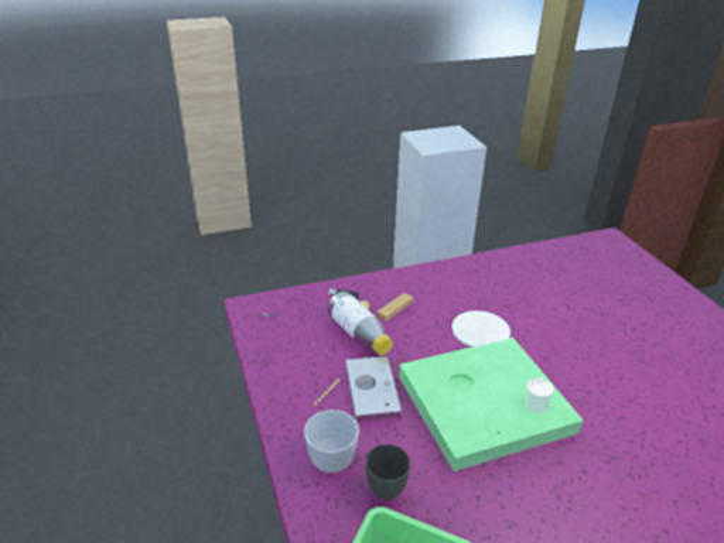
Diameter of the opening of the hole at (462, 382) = 37 millimetres
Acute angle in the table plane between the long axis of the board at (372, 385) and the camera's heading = 9°
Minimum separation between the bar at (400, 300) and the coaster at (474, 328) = 88 millimetres
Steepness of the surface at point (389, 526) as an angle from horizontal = 90°
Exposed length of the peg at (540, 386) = 35 millimetres
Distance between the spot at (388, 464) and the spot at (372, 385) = 162 millimetres
